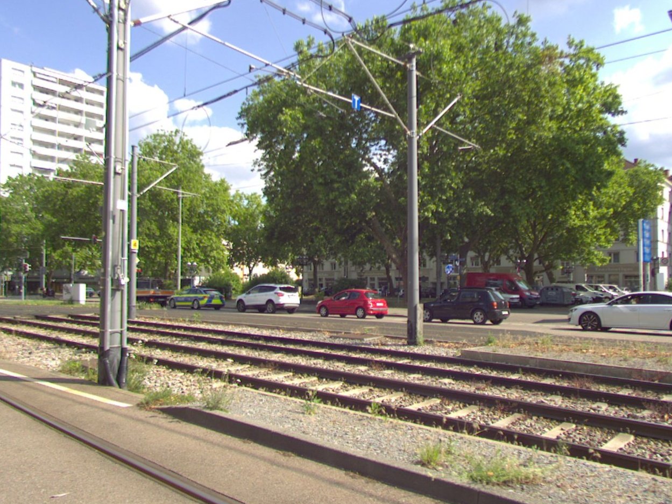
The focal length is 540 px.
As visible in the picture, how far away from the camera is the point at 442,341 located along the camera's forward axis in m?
14.2

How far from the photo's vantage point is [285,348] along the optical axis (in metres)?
14.2

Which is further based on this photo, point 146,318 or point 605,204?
point 605,204

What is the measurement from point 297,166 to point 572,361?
101ft

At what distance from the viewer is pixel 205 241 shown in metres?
76.5

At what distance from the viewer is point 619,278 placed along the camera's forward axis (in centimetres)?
7514

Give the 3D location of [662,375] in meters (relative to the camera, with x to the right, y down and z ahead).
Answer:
(5.72, 2.10, 9.33)

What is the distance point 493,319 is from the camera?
21.4 m

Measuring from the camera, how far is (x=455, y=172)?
3447cm

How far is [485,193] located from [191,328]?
29244mm

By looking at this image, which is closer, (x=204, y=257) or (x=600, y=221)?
(x=600, y=221)

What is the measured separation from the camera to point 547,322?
24854mm

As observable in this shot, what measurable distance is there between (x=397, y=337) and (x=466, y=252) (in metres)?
31.2

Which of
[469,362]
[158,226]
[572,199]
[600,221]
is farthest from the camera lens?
[158,226]

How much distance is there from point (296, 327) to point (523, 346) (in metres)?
8.94

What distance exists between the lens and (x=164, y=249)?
66.7 meters

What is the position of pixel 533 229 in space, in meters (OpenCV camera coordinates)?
(23.44, -2.56, 63.83)

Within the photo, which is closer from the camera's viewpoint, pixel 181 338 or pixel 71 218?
pixel 181 338

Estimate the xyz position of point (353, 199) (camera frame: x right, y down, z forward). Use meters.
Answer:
(0.99, -2.87, 30.62)

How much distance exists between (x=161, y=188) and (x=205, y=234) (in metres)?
14.7

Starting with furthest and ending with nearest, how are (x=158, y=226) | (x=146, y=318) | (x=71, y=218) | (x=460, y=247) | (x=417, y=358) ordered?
(x=158, y=226) > (x=71, y=218) > (x=460, y=247) > (x=146, y=318) > (x=417, y=358)

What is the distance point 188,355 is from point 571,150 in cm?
3326

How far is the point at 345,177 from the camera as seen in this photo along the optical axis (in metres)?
32.6
